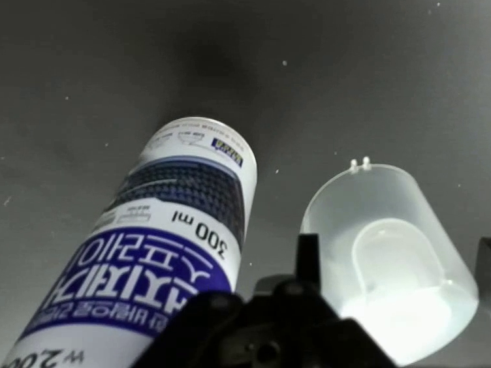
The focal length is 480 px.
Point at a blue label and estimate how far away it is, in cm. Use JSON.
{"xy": [139, 269], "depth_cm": 14.1}
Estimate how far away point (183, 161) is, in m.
0.20
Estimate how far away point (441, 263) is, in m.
0.17
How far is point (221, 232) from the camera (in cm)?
17.6
